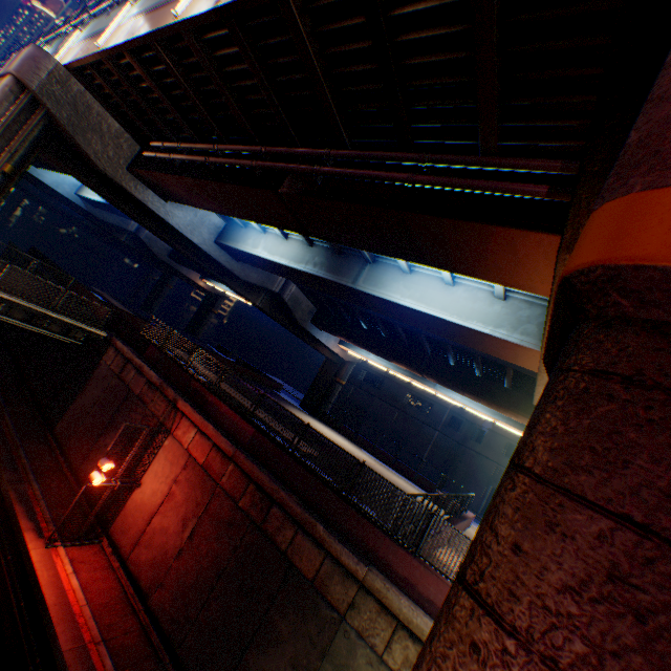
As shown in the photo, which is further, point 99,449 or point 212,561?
point 99,449

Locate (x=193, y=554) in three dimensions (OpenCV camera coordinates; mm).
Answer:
(-4985, 7671, 11773)

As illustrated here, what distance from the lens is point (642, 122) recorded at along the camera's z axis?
1.41 m

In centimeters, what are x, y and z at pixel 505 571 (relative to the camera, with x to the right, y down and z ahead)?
(51, 71, 101)

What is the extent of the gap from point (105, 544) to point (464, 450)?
37350mm

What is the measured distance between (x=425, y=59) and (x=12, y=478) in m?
20.4

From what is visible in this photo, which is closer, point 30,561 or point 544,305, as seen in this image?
point 544,305

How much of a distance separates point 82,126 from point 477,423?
43.3m

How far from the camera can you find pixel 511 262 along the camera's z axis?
264 inches

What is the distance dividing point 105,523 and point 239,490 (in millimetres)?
7180

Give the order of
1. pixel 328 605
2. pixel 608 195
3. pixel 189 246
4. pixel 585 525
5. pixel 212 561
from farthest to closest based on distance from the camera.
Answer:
pixel 189 246 > pixel 212 561 > pixel 328 605 > pixel 608 195 > pixel 585 525

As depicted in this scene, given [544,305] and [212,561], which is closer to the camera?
[544,305]

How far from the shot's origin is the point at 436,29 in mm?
5332

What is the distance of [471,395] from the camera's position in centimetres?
2141

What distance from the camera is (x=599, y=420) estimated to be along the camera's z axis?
1.03m

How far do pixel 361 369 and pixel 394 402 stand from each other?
7.00 metres

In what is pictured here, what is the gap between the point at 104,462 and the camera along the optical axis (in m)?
12.4

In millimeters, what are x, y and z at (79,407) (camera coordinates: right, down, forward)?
(-14064, 3940, 18406)

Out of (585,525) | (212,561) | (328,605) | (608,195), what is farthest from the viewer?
(212,561)

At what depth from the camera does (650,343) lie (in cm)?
104

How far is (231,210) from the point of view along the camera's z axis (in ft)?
42.5

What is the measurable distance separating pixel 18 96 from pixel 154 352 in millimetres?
11246

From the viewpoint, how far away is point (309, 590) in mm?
9633
